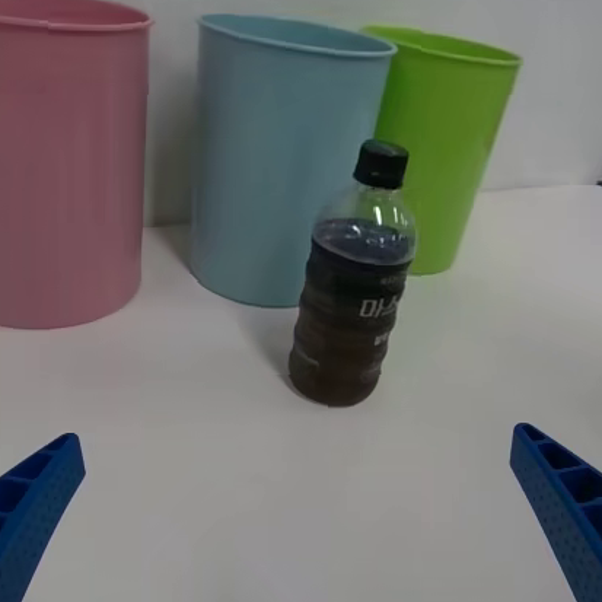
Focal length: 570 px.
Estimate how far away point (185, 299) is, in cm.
50.8
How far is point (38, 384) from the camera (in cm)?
38.8
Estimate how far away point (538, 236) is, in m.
0.752
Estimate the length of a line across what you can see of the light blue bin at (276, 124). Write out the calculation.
True size ≈ 26.7 cm
Edge pixels: (238, 301), (301, 20)
Size in the image = sqrt((301 - 238)^2 + (301 - 20)^2) = 288 px
